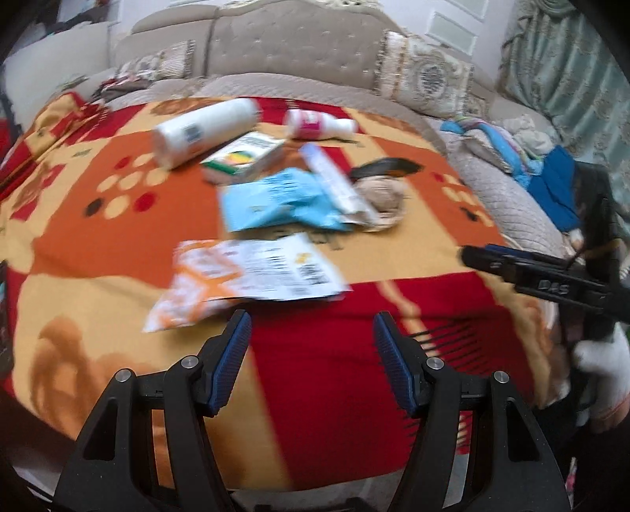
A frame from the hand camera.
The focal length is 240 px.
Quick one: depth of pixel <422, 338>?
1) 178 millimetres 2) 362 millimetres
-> 1) 178 millimetres
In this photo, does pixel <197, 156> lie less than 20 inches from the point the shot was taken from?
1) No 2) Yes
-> 2) Yes
